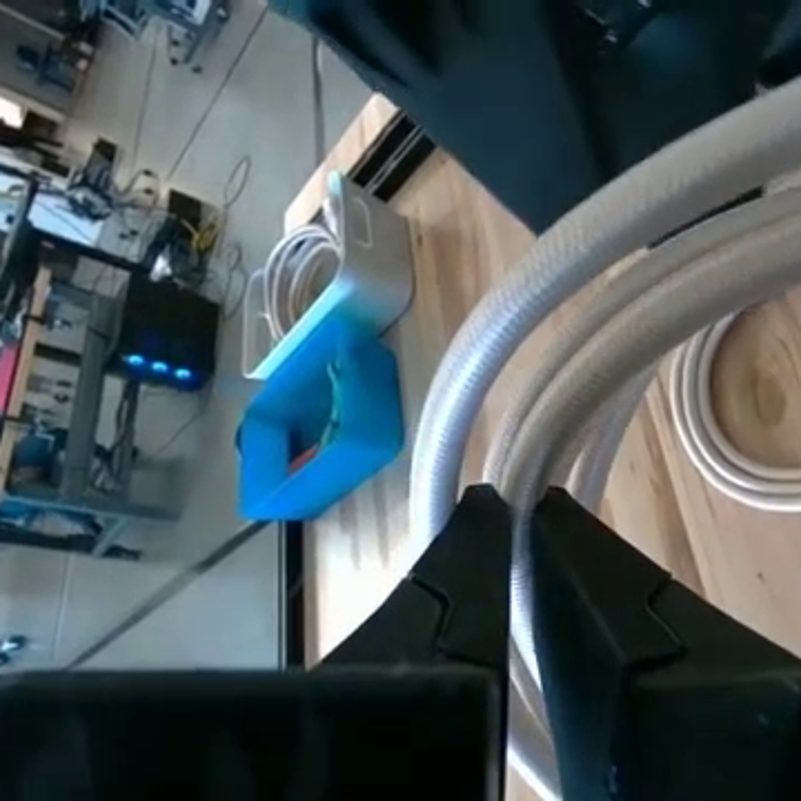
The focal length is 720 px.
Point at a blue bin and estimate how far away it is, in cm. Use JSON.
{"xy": [341, 366], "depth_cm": 60.5}
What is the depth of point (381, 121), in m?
0.812
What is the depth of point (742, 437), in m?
0.375
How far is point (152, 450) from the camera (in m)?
4.194
